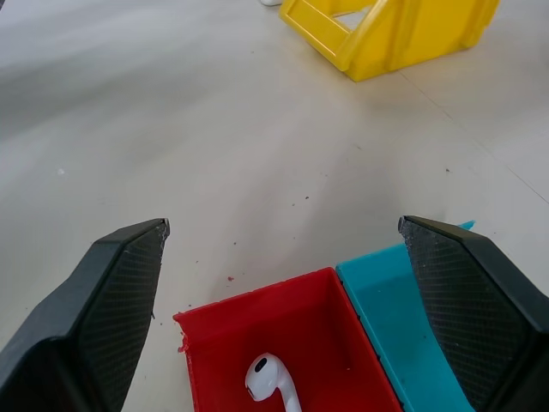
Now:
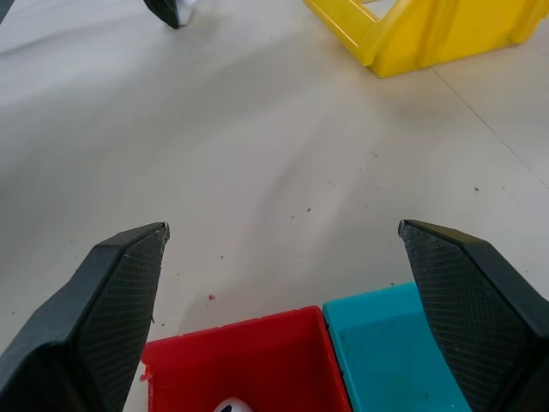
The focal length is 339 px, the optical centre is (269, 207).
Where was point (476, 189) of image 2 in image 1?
[446, 170]
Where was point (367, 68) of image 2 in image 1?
[343, 73]
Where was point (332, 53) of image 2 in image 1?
[309, 62]
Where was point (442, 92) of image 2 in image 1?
[409, 91]
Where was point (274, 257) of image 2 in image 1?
[280, 239]
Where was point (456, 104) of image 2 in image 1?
[422, 101]
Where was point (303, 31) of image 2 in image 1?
[281, 43]
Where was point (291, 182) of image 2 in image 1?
[287, 175]
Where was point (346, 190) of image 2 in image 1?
[336, 179]
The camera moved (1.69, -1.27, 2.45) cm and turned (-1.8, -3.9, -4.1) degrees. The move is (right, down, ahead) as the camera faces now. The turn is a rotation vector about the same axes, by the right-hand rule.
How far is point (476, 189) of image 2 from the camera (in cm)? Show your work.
In image 1: (446, 170)
Lens distortion: small
Corrected for the turn = (446, 170) rotated by (1.8, 3.9, 4.1) degrees = (480, 172)
Parallax in y = 172 - 189 = -17 px
Pixels from centre = 172 - 207 = -35 px
Depth = (focal length * move down - pixels from centre * move ahead) / parallax = (339 * (-1.27) - (-35) * 2.45) / (-17) = (-430.53 - (-85.75)) / (-17) = -344.78 / (-17) = 20.3 cm
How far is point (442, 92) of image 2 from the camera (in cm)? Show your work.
In image 1: (409, 91)
Lens distortion: small
Corrected for the turn = (409, 91) rotated by (1.8, 3.9, 4.1) degrees = (447, 87)
Parallax in x = 447 - 442 = 5 px, too small to triangulate
Estimated depth ~ 26.3 cm
